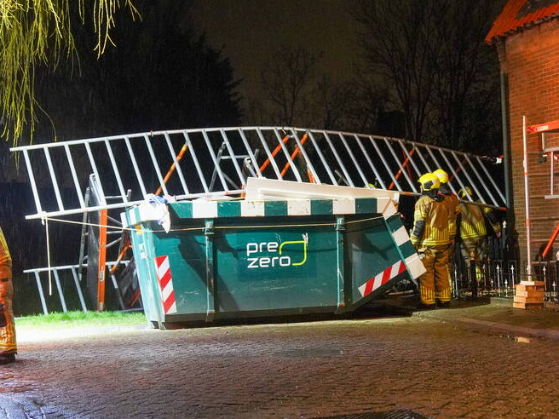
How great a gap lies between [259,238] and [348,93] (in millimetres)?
28665

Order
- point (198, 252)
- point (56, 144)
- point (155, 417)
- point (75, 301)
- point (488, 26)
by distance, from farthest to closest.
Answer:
point (488, 26)
point (75, 301)
point (56, 144)
point (198, 252)
point (155, 417)

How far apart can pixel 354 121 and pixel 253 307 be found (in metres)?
28.3

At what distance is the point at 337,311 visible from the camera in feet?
37.3

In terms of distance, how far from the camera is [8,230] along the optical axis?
2634 centimetres

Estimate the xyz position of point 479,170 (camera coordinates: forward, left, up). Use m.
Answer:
(24.94, -6.19, 1.20)

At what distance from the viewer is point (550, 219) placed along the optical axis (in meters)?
14.1

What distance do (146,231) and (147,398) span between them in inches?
190

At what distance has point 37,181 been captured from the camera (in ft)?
98.3

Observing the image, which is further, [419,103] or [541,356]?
[419,103]

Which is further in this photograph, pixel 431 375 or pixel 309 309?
pixel 309 309

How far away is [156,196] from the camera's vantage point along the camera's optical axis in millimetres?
10840

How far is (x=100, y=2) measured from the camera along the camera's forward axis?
273 inches

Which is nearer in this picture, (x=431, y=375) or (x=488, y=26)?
(x=431, y=375)

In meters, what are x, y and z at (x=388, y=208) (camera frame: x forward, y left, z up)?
(11.59, -1.57, 0.02)

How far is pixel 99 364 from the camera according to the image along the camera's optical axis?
7897 mm

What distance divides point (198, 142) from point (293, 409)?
93.5ft

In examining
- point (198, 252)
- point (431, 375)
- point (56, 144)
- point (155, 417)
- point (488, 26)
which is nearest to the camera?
point (155, 417)

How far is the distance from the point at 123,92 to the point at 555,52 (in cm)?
2203

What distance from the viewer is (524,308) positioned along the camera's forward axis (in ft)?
37.8

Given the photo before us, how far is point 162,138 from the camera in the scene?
33.3 metres

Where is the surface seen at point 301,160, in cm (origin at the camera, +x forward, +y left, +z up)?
(2472, -67, 149)

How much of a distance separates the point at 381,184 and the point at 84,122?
19.3 metres
